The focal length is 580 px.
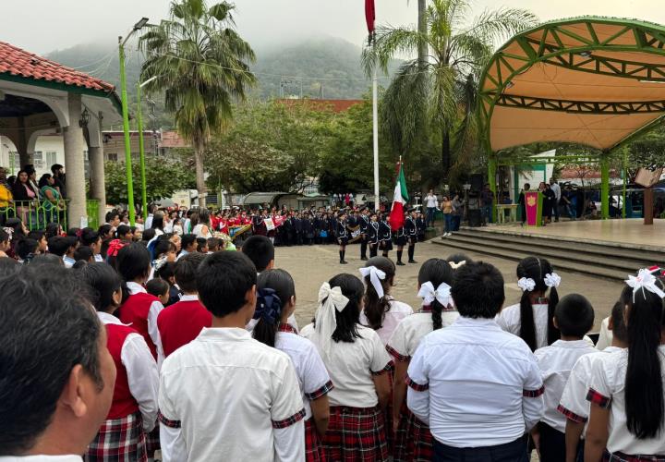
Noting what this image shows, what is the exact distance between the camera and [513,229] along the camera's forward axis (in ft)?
61.9

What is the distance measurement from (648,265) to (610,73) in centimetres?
563

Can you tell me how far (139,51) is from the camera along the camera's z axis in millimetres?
22750

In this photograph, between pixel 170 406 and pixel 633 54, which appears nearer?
pixel 170 406

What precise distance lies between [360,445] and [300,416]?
108cm

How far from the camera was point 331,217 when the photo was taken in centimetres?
2309

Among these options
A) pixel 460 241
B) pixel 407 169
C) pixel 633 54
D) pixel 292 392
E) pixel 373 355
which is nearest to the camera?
pixel 292 392

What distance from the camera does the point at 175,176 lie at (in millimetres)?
30750

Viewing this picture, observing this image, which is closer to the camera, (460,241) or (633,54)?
(633,54)

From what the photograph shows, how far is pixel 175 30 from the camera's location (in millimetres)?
23094

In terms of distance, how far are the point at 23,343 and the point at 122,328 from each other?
1970mm

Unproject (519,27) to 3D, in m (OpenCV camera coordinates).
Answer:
(6.73, -7.33, 20.73)

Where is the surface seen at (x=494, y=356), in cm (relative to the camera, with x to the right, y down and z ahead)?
(74, 57, 261)

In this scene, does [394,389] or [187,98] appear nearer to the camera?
[394,389]

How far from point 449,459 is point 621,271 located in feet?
37.1

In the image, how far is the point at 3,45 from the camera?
1221 centimetres

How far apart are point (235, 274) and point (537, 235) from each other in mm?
15746

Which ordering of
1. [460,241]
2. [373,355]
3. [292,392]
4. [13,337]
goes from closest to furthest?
[13,337], [292,392], [373,355], [460,241]

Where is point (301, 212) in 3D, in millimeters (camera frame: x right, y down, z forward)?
(-1286, -749, 23938)

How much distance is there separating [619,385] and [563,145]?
31.9 metres

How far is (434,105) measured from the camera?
20516mm

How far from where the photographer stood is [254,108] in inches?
1484

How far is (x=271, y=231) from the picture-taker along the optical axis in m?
22.0
